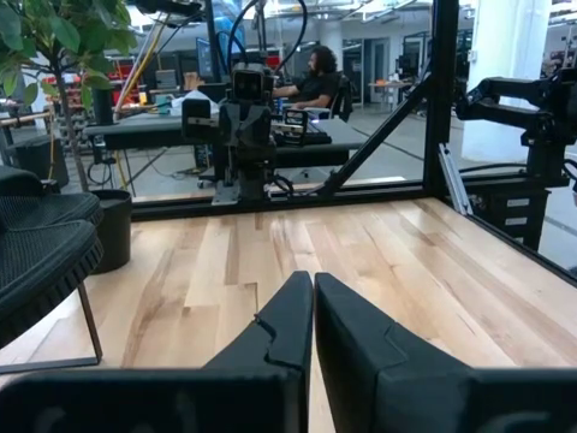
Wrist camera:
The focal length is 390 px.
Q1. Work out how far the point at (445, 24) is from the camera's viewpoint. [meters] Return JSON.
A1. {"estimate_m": 0.661}

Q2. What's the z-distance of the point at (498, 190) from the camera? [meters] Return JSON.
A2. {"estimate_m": 0.769}

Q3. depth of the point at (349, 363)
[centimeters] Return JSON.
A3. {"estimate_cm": 7.1}

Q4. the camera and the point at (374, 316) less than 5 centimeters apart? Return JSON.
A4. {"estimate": false}

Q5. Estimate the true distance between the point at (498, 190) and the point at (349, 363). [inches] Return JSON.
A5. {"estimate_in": 31.8}

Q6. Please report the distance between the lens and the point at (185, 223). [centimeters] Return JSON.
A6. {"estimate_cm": 69.0}

